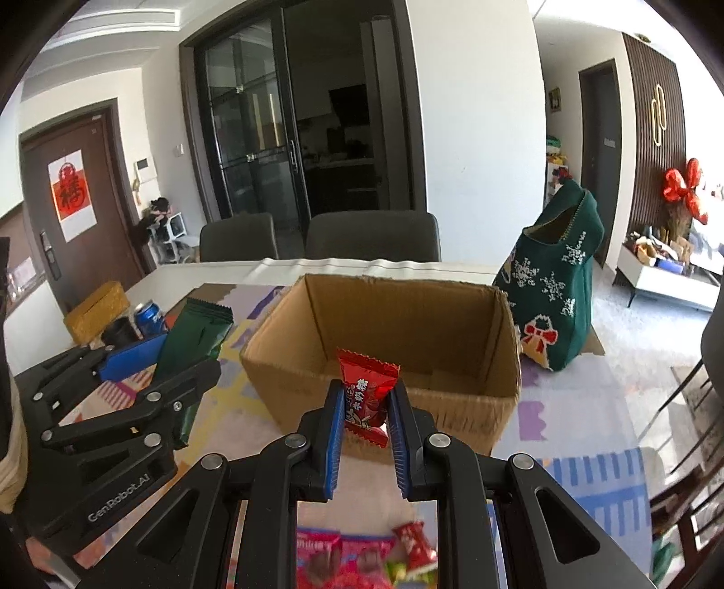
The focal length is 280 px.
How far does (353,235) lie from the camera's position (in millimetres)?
723

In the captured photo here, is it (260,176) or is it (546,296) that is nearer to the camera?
(546,296)

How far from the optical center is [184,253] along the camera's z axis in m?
1.75

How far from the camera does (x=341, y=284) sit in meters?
0.32

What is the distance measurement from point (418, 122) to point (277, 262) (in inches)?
35.94

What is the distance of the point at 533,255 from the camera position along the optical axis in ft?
0.96

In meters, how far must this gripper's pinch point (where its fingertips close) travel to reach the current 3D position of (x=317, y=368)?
0.26

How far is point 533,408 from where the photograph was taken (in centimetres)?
29.7

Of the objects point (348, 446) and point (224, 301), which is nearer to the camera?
point (348, 446)

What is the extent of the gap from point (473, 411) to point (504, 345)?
0.09m

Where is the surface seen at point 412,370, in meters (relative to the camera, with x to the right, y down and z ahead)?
(0.062, 0.079, 0.367)

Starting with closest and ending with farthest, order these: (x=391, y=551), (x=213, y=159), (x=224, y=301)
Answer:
(x=391, y=551)
(x=224, y=301)
(x=213, y=159)

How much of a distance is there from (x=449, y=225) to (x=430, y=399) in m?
1.29

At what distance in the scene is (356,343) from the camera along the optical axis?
0.37 m

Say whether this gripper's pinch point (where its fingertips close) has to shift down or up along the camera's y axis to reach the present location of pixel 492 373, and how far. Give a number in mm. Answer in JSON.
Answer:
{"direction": "down", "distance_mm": 29}

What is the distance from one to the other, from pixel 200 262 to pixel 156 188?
149.8 cm

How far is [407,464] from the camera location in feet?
0.23

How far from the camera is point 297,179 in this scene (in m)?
1.47

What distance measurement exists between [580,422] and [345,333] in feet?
1.12

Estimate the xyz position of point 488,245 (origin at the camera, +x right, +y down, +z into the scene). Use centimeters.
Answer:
(62.9, -34.1, 130.5)

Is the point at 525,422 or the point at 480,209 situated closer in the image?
the point at 525,422

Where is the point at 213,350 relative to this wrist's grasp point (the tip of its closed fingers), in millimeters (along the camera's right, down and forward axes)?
(-85, -16, 7)

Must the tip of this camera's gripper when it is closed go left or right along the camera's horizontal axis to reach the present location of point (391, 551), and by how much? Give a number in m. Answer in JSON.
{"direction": "right", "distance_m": 0.022}

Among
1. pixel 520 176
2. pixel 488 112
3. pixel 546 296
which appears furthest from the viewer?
pixel 520 176

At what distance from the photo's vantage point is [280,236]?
1786mm

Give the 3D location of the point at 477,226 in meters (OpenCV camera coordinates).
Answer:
(0.552, -0.424, 1.267)

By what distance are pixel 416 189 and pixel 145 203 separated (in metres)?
2.06
